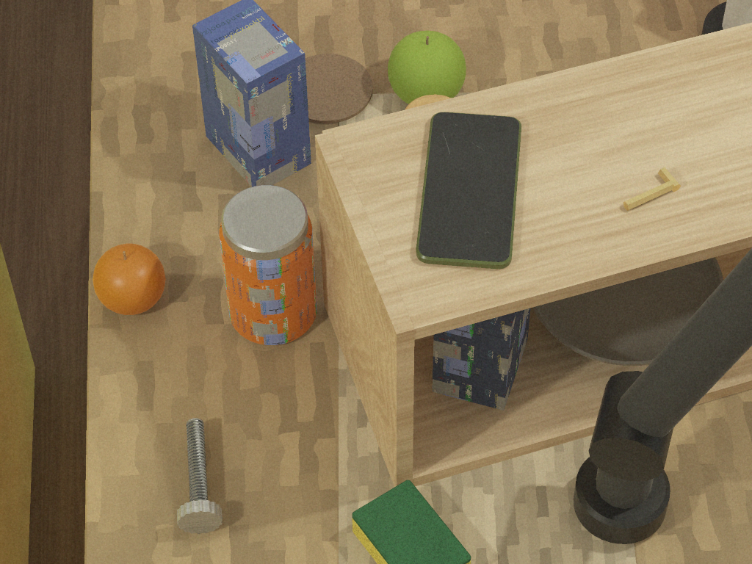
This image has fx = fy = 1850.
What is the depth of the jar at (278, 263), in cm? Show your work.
True size ≈ 8.0 cm
Edge pixels: (223, 270), (313, 259)
Apparent size = √((313 - 223)² + (270 - 259)²) = 91 px
Distance from the camera = focal length × true size / apparent size = 1850 × 8.0 / 91 = 162.6 cm
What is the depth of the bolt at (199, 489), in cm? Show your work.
True size ≈ 10.5 cm
Edge pixels: (199, 418), (199, 533)
Apparent size = 533 - 418 = 115 px
Distance from the camera = focal length × true size / apparent size = 1850 × 10.5 / 115 = 168.9 cm
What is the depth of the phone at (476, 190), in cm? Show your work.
True size ≈ 7.6 cm
Edge pixels: (423, 186), (516, 193)
Apparent size = √((516 - 423)² + (193 - 186)²) = 93 px
Distance from the camera = focal length × true size / apparent size = 1850 × 7.6 / 93 = 151.2 cm
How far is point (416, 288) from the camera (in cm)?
144.3
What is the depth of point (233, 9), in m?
1.74
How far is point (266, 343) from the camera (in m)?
1.70
